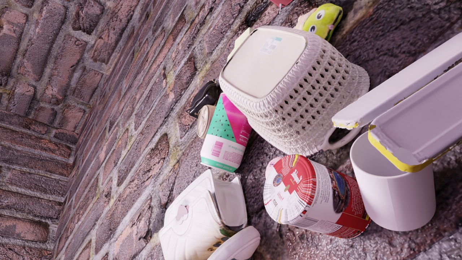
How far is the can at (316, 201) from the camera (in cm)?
43.3
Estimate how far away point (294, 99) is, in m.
0.482
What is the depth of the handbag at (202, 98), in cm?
92.9
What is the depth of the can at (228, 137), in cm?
70.8
